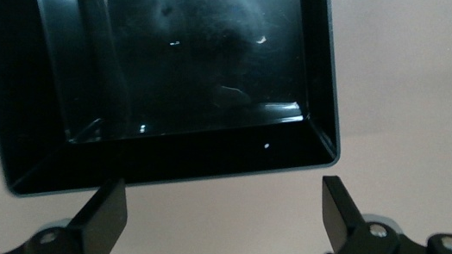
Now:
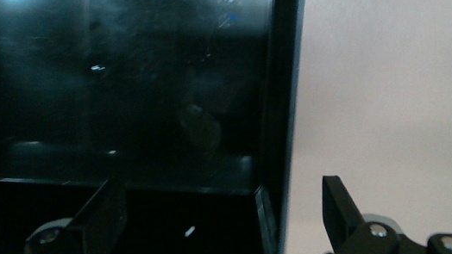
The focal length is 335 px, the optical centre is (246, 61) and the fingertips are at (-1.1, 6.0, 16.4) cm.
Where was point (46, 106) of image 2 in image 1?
[140, 78]
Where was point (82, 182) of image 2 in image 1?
[176, 132]
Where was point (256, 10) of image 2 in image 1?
out of view
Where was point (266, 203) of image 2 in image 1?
[317, 125]
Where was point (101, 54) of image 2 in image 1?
[176, 32]
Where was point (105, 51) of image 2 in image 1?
[179, 29]
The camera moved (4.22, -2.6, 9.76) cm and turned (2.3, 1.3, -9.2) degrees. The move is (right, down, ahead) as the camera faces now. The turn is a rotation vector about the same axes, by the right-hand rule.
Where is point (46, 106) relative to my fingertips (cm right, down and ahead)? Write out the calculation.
Match in image 1: (140, 78)
Lens distortion: small
Without the rotation = (140, 78) rotated by (-2.3, -1.3, 9.2) degrees = (129, 74)
Parallax in x = 129 - 46 = 83 px
Pixels from centre = 129 - 246 = -117 px
Depth = (focal length × move right - pixels from centre × move ahead) / parallax = (335 × 4.22 - (-117) × 9.76) / 83 = (1413.7 - (-1141.92)) / 83 = 2555.62 / 83 = 30.8 cm
Right of the camera ≈ -18.7 cm
Down from the camera ≈ 4.2 cm
From the fingertips = (right, down, depth) - fingertips = (-18.7, 4.2, 30.8) - (-1.1, 6.0, 16.4) = (-17.6, -1.8, 14.4) cm
Between the fingers? no
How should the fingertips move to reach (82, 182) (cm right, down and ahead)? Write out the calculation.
Match in image 1: (176, 132)
Lens distortion: small
Without the rotation = (176, 132) rotated by (-2.3, -1.3, 9.2) degrees = (156, 134)
Parallax in x = 156 - 82 = 74 px
Pixels from centre = 156 - 246 = -90 px
Depth = (focal length × move right - pixels from centre × move ahead) / parallax = (335 × 4.22 - (-90) × 9.76) / 74 = (1413.7 - (-878.4)) / 74 = 2292.1 / 74 = 31.0 cm
Right of the camera ≈ -15.3 cm
Down from the camera ≈ 11.3 cm
From the fingertips = (right, down, depth) - fingertips = (-15.3, 11.3, 31.0) - (-1.1, 6.0, 16.4) = (-14.2, 5.3, 14.6) cm
Between the fingers? no
